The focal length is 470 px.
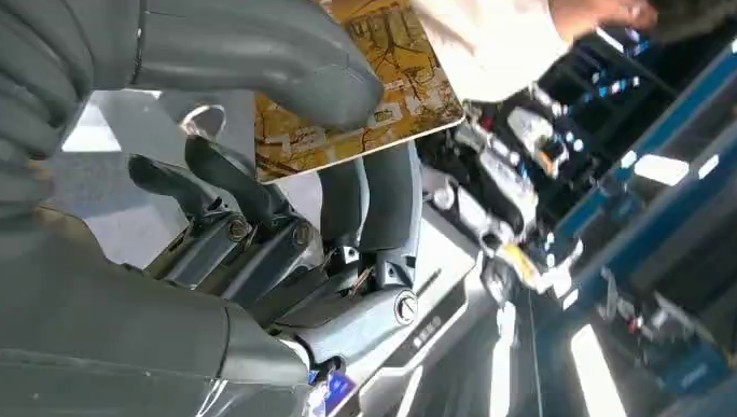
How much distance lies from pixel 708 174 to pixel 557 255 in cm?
241.7

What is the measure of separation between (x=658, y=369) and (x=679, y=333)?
176 mm

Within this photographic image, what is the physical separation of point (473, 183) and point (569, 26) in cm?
119.4

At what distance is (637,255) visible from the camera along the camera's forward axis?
3898 millimetres

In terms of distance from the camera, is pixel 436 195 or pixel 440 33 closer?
pixel 440 33

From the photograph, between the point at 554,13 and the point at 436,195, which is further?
the point at 436,195

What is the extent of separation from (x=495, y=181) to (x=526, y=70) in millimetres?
1131

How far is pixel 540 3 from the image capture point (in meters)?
0.855

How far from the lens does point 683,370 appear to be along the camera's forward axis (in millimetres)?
1879

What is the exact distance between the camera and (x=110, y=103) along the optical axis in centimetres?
159.4

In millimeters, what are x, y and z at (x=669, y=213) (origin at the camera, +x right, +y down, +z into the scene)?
(2467, 45, 3754)

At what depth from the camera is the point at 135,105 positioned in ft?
5.282

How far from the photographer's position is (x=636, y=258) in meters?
3.911

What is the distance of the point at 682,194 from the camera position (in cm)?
368.6

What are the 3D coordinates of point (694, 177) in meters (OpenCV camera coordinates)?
(2.597, -0.249, 3.642)

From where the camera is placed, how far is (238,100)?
2311mm
